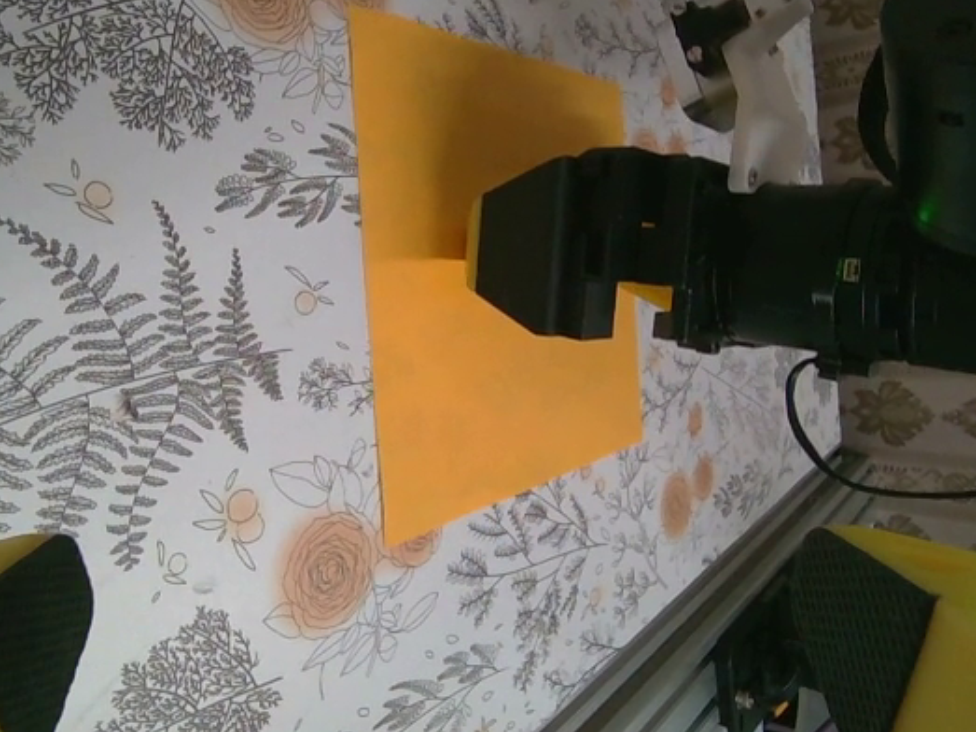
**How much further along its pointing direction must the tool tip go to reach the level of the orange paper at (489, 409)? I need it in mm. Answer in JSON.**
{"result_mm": 186}

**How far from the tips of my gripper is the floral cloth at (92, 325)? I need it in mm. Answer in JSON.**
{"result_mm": 134}

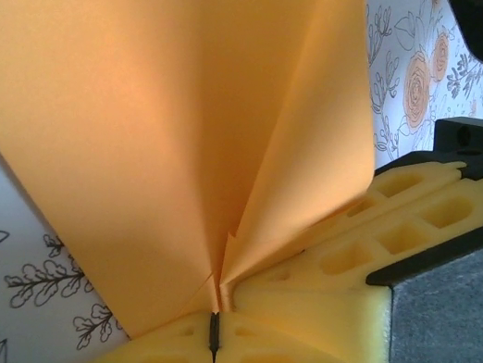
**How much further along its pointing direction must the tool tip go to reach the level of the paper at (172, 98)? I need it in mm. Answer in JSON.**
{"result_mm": 9}

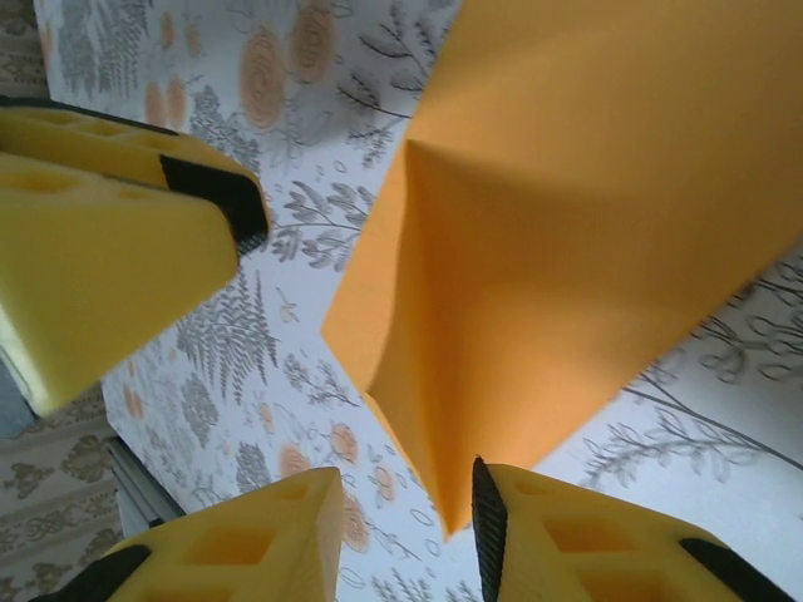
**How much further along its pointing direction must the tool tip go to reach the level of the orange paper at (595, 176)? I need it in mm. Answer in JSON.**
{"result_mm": 43}

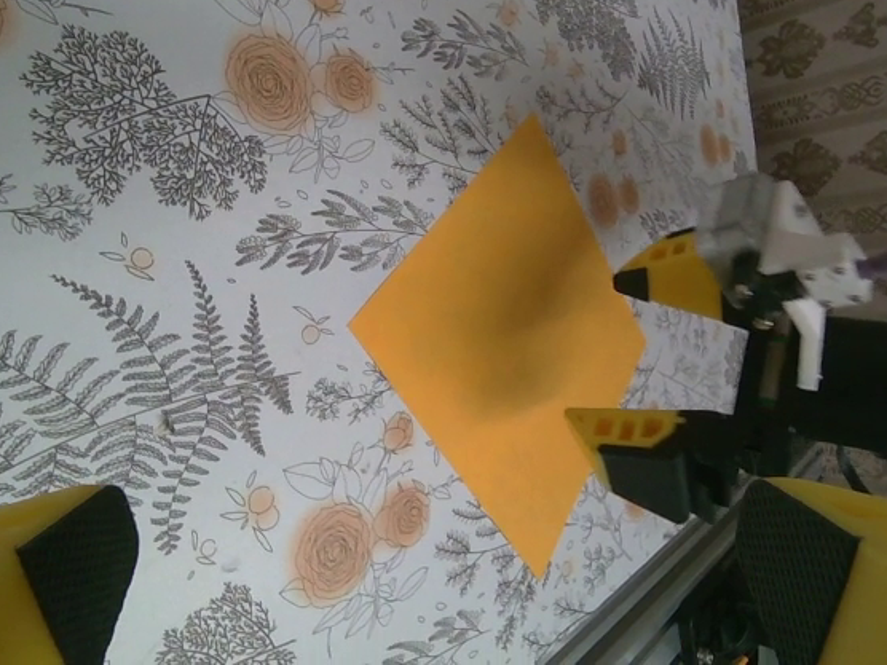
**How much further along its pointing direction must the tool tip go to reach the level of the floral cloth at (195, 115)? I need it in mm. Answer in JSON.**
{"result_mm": 164}

